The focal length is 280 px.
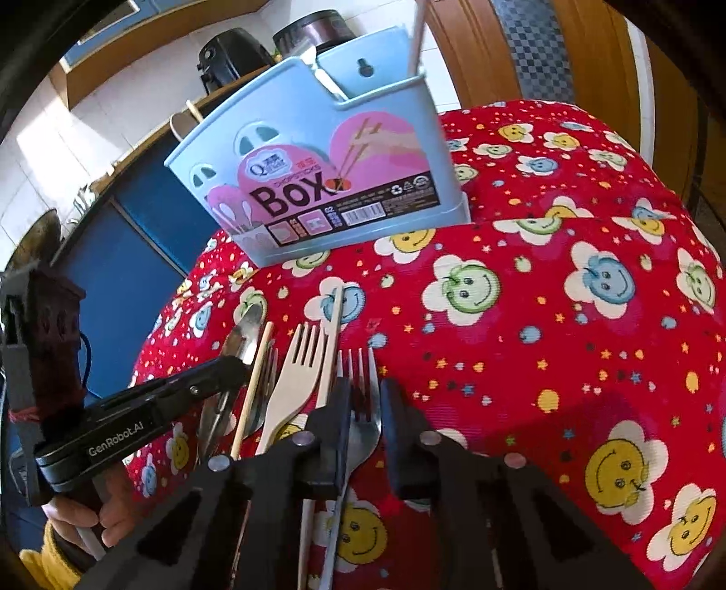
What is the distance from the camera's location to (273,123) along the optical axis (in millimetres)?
118

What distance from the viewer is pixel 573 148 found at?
16.5 cm

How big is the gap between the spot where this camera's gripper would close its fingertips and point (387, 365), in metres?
0.016

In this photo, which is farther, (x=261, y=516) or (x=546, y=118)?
(x=546, y=118)

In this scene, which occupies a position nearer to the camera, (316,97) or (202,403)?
(316,97)

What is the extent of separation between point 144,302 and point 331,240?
567mm

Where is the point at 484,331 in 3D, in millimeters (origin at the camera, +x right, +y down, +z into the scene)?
(54, 7, 115)

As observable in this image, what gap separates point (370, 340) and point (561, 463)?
10.6 cm

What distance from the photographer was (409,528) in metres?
0.081

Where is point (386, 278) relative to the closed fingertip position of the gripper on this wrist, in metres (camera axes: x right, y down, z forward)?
(0.012, -0.058, 0.029)

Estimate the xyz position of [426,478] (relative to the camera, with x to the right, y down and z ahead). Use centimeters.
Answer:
(1.8, 4.6, 6.8)

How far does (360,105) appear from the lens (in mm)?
108

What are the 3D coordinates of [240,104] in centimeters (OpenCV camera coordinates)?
(-6.7, -11.4, 10.7)

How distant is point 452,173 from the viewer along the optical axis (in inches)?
5.59

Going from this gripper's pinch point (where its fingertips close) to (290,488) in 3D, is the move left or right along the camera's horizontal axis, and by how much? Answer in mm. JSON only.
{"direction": "left", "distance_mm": 20}

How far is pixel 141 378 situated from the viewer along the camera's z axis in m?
0.245

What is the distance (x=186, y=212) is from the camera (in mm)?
525

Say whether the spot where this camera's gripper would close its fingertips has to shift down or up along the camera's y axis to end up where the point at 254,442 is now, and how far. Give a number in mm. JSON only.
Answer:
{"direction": "down", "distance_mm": 34}

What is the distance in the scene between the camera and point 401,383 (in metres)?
0.121

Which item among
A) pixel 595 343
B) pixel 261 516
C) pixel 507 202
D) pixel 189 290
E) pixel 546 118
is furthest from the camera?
pixel 189 290

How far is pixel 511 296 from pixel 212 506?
0.137 meters

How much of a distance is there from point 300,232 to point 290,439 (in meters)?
0.147

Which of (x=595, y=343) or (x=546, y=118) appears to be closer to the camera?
(x=595, y=343)

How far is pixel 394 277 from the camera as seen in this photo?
15.5 centimetres

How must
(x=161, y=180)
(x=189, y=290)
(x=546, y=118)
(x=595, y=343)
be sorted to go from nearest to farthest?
(x=595, y=343) < (x=546, y=118) < (x=189, y=290) < (x=161, y=180)

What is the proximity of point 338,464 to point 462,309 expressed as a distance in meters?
0.089

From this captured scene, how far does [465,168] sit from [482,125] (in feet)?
0.312
